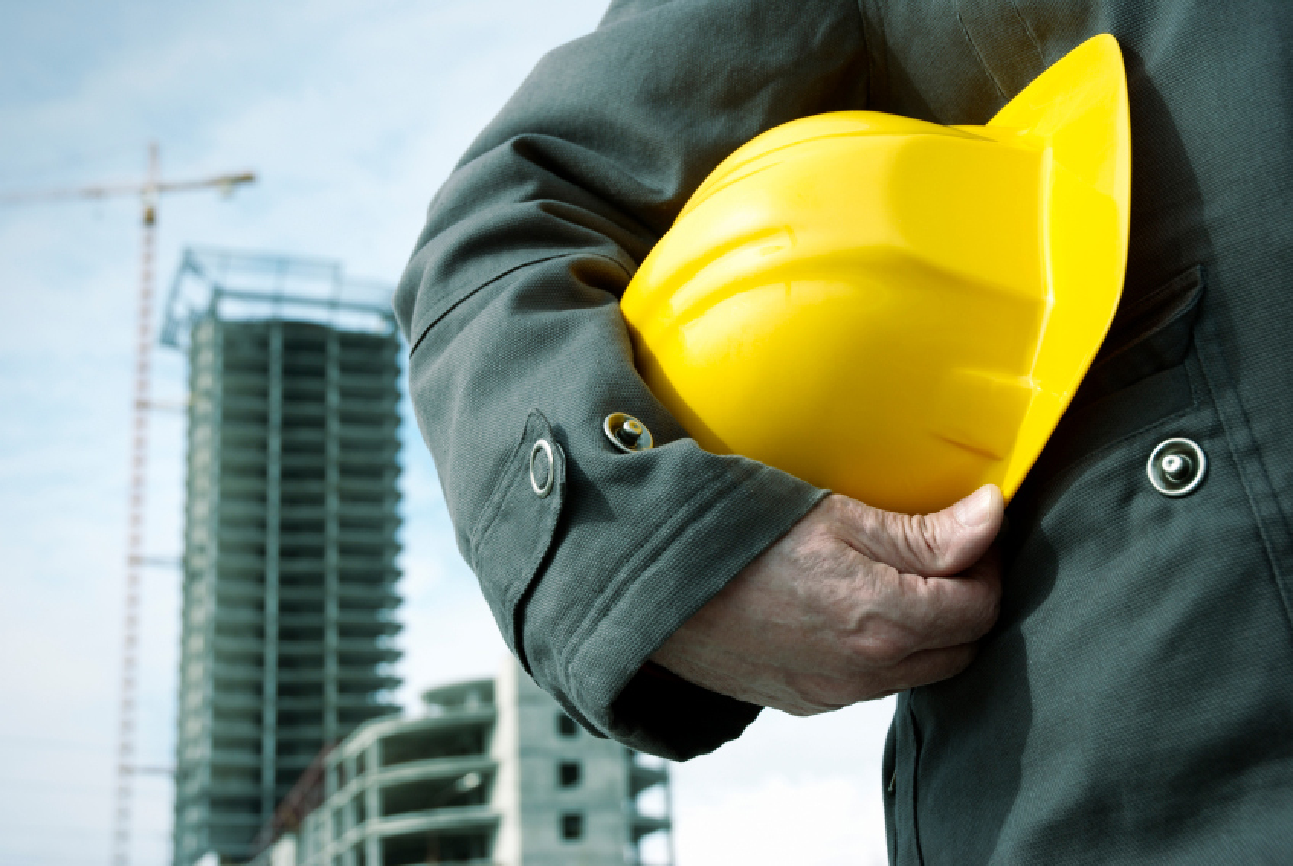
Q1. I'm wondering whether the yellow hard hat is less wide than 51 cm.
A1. Yes

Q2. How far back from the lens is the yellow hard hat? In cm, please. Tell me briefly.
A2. It's about 72.7 cm away.

